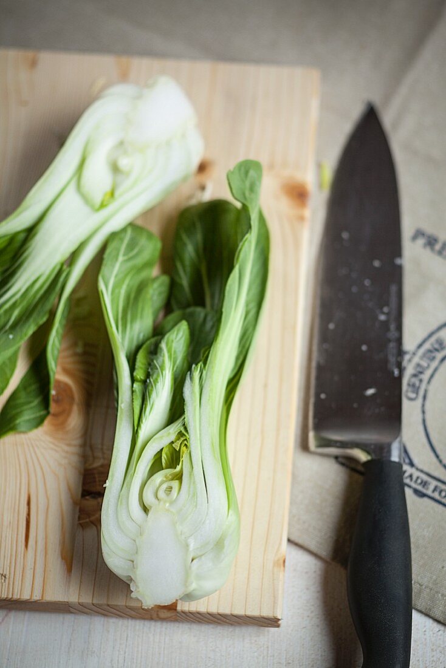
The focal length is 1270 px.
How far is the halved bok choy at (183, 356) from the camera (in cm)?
59.9
